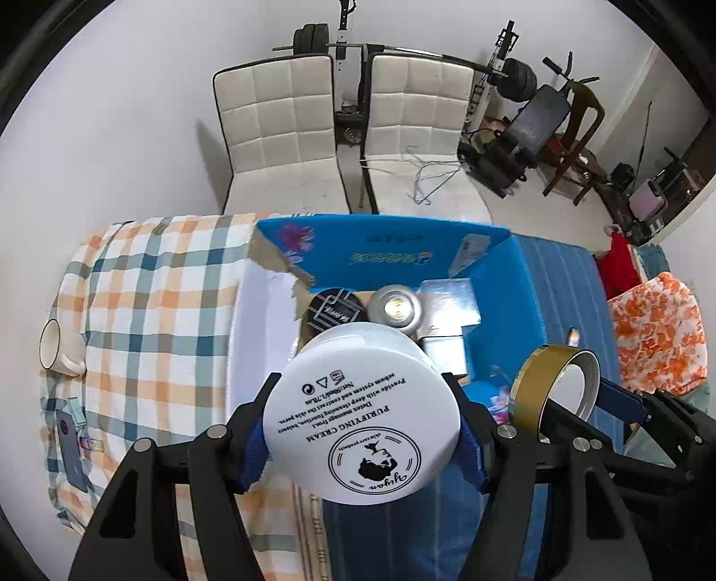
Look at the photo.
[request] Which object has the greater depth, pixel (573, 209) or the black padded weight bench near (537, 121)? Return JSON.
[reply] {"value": "pixel (573, 209)"}
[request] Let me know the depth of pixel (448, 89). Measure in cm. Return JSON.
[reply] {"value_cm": 73.7}
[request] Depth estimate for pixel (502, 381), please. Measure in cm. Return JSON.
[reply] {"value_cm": 31.1}
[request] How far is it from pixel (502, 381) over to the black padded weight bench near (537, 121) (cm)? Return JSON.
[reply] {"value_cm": 184.8}
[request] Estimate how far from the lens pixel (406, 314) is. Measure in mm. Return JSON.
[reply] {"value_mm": 334}
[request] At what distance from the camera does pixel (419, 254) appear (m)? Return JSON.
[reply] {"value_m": 0.355}
